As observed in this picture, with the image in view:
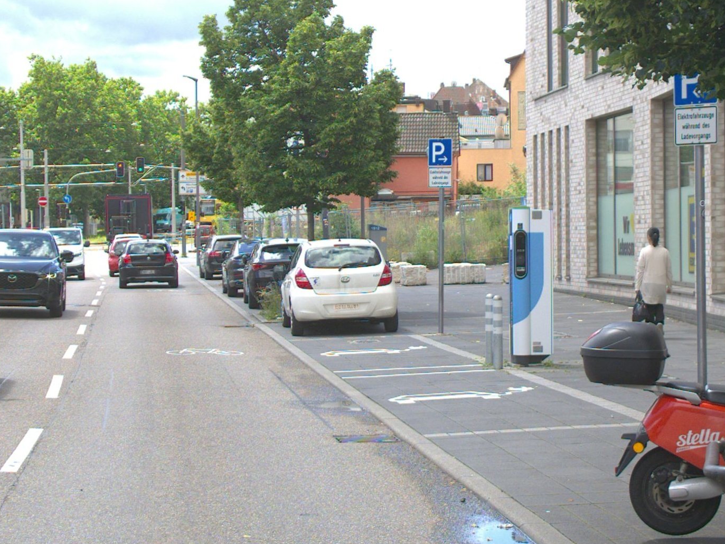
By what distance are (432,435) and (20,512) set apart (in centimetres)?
488

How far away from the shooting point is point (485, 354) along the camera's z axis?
23.3 m

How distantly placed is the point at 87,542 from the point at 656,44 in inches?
155

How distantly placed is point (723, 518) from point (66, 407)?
29.2 feet

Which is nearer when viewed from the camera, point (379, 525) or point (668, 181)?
point (379, 525)

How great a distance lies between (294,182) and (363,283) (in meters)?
5.33

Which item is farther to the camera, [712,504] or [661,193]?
[661,193]

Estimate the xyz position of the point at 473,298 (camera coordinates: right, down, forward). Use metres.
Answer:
(2.36, 0.56, 38.41)

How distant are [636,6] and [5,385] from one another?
12.6 metres

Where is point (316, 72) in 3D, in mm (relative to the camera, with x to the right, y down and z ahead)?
(-821, -3560, 32445)

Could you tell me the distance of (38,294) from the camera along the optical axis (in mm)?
33837

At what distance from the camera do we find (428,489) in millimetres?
11674

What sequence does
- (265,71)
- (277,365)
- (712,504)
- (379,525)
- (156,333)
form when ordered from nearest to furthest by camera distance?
(712,504)
(379,525)
(277,365)
(156,333)
(265,71)

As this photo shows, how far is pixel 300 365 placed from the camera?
2252 cm

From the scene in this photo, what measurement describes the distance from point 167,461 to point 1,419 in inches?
130

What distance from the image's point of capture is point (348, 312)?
2814cm

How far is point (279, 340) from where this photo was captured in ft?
91.1

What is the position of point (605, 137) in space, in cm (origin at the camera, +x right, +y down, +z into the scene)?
(496, -274, 3711)

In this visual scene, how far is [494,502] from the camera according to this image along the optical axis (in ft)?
36.0

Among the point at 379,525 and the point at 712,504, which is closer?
the point at 712,504

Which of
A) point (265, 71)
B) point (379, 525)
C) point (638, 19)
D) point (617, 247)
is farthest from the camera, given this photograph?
point (617, 247)

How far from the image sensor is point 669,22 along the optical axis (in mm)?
8112

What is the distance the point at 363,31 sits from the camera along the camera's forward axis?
32249 mm
